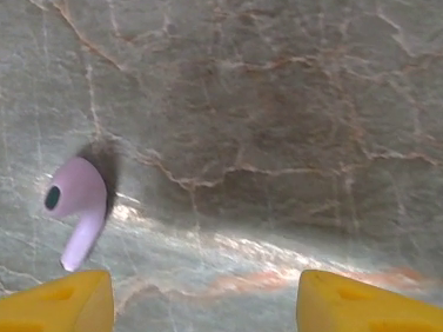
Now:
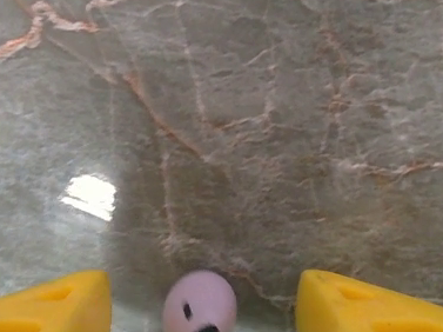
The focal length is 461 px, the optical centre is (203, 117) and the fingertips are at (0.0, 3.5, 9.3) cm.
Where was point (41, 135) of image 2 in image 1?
out of view
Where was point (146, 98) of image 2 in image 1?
[72, 20]
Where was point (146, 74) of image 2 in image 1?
[71, 1]
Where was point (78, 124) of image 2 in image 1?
[18, 46]
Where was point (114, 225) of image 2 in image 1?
[52, 130]
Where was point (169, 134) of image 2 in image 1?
[92, 49]
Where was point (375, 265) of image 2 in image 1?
[256, 145]
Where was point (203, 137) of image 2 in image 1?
[118, 49]
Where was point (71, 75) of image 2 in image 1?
[11, 6]
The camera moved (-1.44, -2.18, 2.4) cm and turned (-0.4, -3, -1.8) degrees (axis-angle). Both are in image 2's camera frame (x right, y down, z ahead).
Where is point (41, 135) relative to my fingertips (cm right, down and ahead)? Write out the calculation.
Match in image 1: out of view, so can't triangulate
Depth ≈ 9.9 cm
Right of the camera = (x − centre x) × depth / focal length = (41 − 203) × 9.9 / 461 = -3.5 cm
Down from the camera = (y − centre y) × depth / focal length = (135 − 117) × 9.9 / 461 = 0.4 cm
Offset = (right, down, depth) − fingertips = (-3.5, 0.4, 9.9) − (0.0, 3.5, 9.3) = (-3.5, -3.1, 0.6) cm
Between the fingers? no
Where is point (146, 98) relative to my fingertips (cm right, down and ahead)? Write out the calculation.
Match in image 1: (72, 20)
Lens distortion: small
Without the rotation = (72, 20) rotated by (0.4, 3, 1.8) degrees = (101, 14)
Shift in y = 14 − 98 = -84 px
Pixels from centre = 14 − 117 = -103 px
Depth = (focal length × move down − pixels from centre × move ahead) / shift = (461 × (-2.18) − (-103) × 2.4) / (-84) = (-1004.98 − (-247.2)) / (-84) = -757.78 / (-84) = 9.0 cm
Right of the camera = (x − centre x) × depth / focal length = (146 − 203) × 9.0 / 461 = -1.1 cm
Down from the camera = (y − centre y) × depth / focal length = (98 − 117) × 9.0 / 461 = -0.4 cm
Offset = (right, down, depth) − fingertips = (-1.1, -0.4, 9.0) − (0.0, 3.5, 9.3) = (-1.1, -3.9, -0.3) cm
Between the fingers? no
